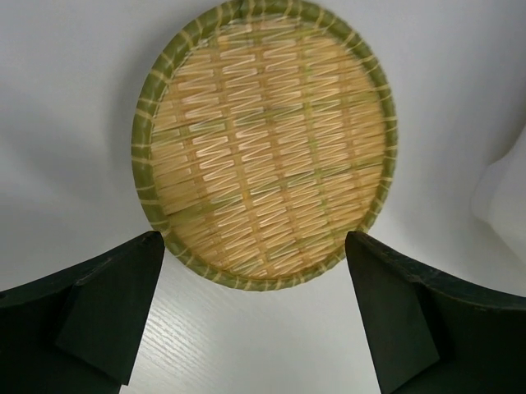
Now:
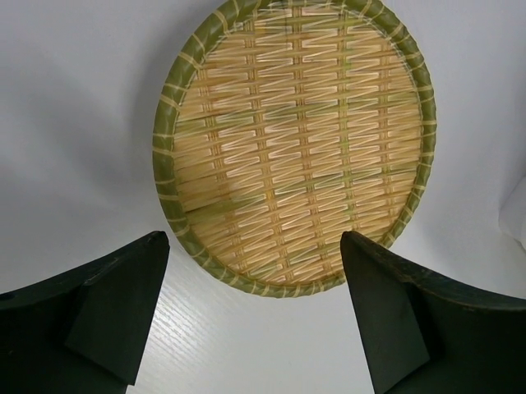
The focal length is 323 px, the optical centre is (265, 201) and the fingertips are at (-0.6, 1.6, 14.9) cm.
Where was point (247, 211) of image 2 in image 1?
[226, 211]
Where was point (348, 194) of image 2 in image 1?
[321, 190]
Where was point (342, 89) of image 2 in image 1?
[305, 93]
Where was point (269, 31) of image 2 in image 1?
[233, 45]
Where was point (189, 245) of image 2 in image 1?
[172, 246]
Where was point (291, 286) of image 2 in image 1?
[272, 280]
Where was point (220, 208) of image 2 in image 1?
[200, 209]
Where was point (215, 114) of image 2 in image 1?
[188, 123]
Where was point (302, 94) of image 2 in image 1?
[268, 100]
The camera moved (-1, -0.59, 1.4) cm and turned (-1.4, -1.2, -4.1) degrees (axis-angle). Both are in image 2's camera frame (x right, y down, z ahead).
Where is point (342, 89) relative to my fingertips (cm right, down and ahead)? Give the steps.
In image 1: (305, 93)
Lens distortion: small
Corrected for the turn = (305, 93) rotated by (1.4, 1.2, 4.1) degrees = (320, 87)
Shift in x = 320 - 342 = -22 px
Pixels from centre = 320 - 265 = 55 px
Depth = (focal length * move right - pixels from centre * move ahead) / shift = (323 * (-1) - 55 * 1.4) / (-22) = (-323 - 77) / (-22) = -400 / (-22) = 18.2 cm
Right of the camera = (x - centre x) * depth / focal length = (342 - 265) * 18.2 / 323 = 4.3 cm
Down from the camera = (y - centre y) * depth / focal length = (89 - 201) * 18.2 / 323 = -6.3 cm
Offset = (right, down, depth) - fingertips = (4.3, -6.3, 18.2) - (-0.6, 1.6, 14.9) = (4.9, -7.9, 3.3) cm
Would the fingertips close on that exact spot? no
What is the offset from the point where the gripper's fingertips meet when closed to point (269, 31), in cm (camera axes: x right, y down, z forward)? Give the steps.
In image 1: (233, 45)
Lens distortion: small
Corrected for the turn = (233, 45) rotated by (1.4, 1.2, 4.1) degrees = (251, 34)
Shift in x = 251 - 269 = -18 px
Pixels from centre = 251 - 265 = -14 px
Depth = (focal length * move right - pixels from centre * move ahead) / shift = (323 * (-1) - (-14) * 1.4) / (-18) = (-323 - (-19.6)) / (-18) = -303.4 / (-18) = 16.9 cm
Right of the camera ≈ 0.2 cm
Down from the camera ≈ -9.1 cm
Offset = (right, down, depth) - fingertips = (0.2, -9.1, 16.9) - (-0.6, 1.6, 14.9) = (0.8, -10.7, 2.0) cm
Would the fingertips close on that exact spot? no
